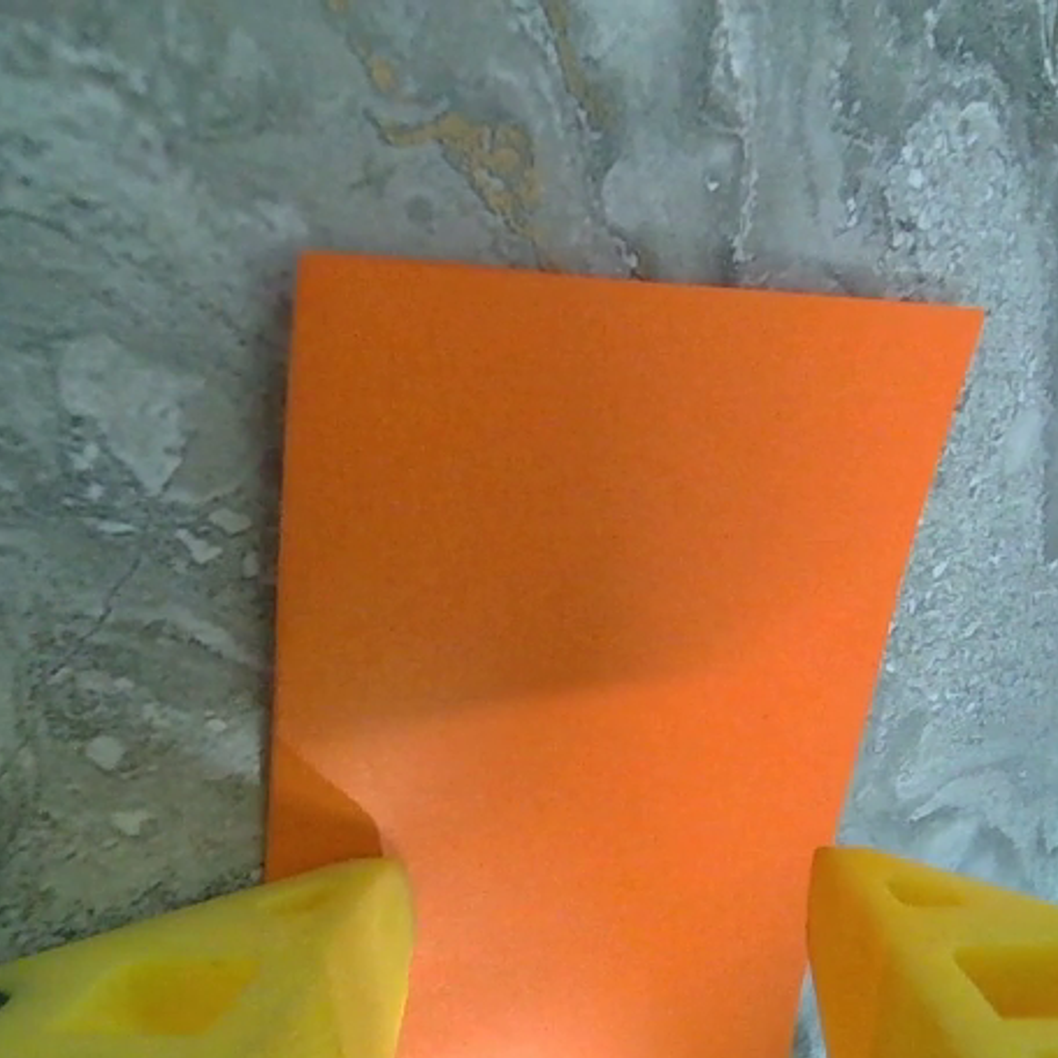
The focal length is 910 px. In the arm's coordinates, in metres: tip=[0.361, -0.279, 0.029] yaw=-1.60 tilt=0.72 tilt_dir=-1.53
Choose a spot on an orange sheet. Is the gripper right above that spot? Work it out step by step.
Orange sheet: at (599, 520)
Where the gripper would land: (530, 842)
Error right in the image ≈ 0.009 m
Error up in the image ≈ 0.036 m
Image right, in the arm's axes = (cos(yaw), sin(yaw)) = (cos(-1.60), sin(-1.60)) = (-0.029, -1.000)
Image up, in the arm's axes = (-sin(yaw), cos(yaw)) = (1.000, -0.029)
Move = error right × image right + error up × image up = 0.009 × (-0.029, -1.000) + 0.036 × (1.000, -0.029) = (0.036, -0.010) m
New position = tip + move = (0.361, -0.279) + (0.036, -0.010) = (0.397, -0.289) m
Length of the move = √(0.036² + (-0.010)²) = 0.037 m
Lined up (within 0.02 m)? 0.037 ≥ 0.02, so no
